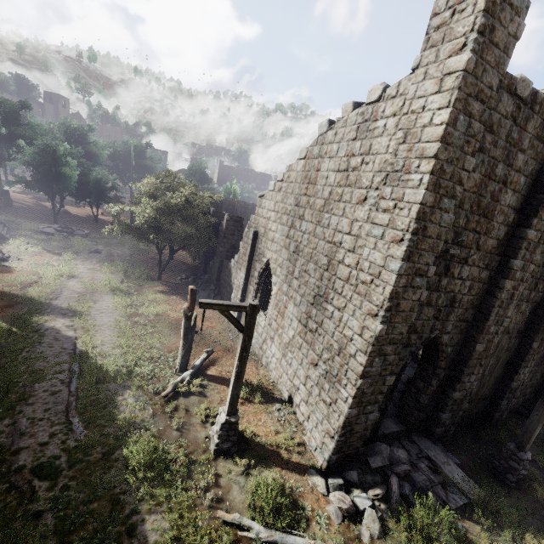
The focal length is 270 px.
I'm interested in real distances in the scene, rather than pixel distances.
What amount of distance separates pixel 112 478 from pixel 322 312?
24.3 feet

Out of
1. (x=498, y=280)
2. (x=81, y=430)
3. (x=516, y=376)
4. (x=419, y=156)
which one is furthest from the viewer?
(x=516, y=376)

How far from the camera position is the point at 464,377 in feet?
31.9

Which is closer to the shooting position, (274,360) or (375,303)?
(375,303)

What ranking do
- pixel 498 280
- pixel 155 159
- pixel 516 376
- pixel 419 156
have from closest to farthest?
pixel 419 156 → pixel 498 280 → pixel 516 376 → pixel 155 159

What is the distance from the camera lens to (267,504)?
6.85m

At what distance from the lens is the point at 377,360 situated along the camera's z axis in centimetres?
738

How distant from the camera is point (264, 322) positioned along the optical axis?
44.4 feet

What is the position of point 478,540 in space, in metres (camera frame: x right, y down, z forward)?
(5.48, 7.12, 7.23)

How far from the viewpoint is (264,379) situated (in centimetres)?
1205

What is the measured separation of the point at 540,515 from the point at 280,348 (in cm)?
963

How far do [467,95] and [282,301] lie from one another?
8882mm

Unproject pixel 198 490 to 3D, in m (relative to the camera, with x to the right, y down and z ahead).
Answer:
(-1.89, 5.61, 6.98)

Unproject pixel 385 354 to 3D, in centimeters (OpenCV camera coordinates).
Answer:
(310, 227, 744)

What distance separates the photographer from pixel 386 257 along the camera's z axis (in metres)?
6.91

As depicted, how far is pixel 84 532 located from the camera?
572 cm

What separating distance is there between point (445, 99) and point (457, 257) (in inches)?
170

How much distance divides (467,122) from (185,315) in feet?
33.2

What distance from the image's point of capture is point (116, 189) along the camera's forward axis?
36.7m

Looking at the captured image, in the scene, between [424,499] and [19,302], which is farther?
[19,302]

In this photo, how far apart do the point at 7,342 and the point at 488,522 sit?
57.2ft

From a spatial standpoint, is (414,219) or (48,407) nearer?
(414,219)

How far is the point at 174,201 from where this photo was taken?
756 inches
